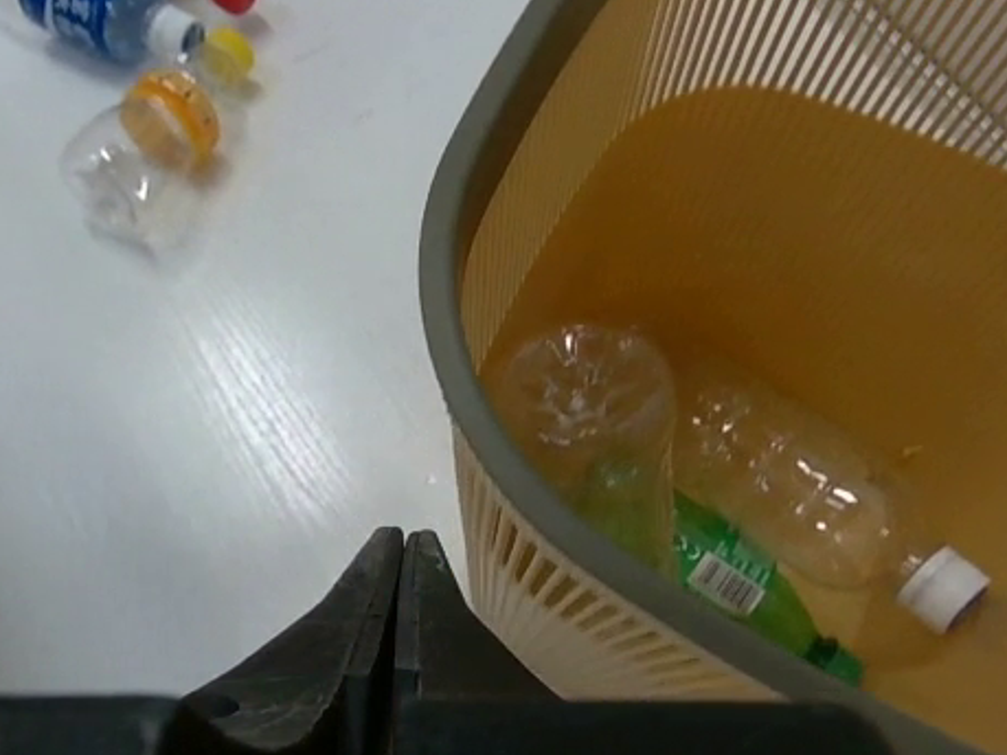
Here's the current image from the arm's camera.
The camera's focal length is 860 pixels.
To push the bottle at (757,457) off the farther of the photo's left and right edges, which side of it do I poke, left or right?
a: left
b: right
Answer: b
To carry something from the small white cap at (948,582) over to the bottle at (757,457), which direction in the camera image does the arm travel, right or left?
a: right
b: left
Answer: b
For a grab at the centre of this view, which way would the grab be too far relative to the small white cap at (948,582), left or right?
a: right
b: left
Answer: b
